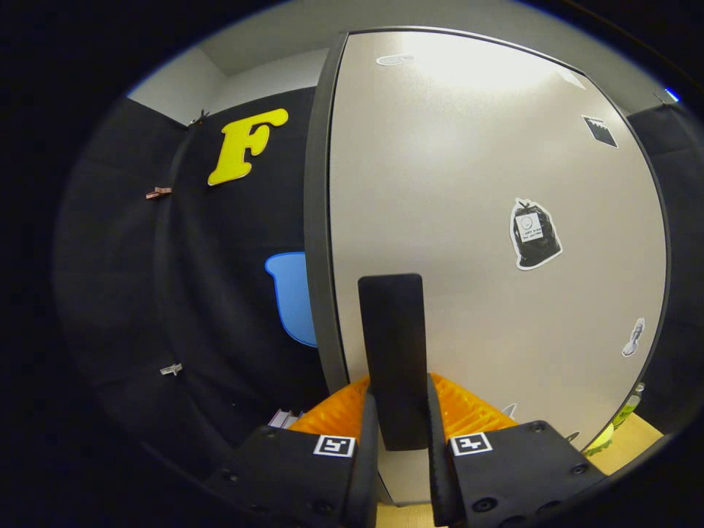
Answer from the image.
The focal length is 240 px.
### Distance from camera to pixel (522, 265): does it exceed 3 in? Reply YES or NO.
YES.

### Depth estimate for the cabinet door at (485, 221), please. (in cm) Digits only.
12.9

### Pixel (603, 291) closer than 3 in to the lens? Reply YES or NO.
NO.

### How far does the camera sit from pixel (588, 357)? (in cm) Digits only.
11.5

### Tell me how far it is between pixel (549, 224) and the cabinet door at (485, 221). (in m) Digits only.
0.050

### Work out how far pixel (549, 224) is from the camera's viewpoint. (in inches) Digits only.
4.7

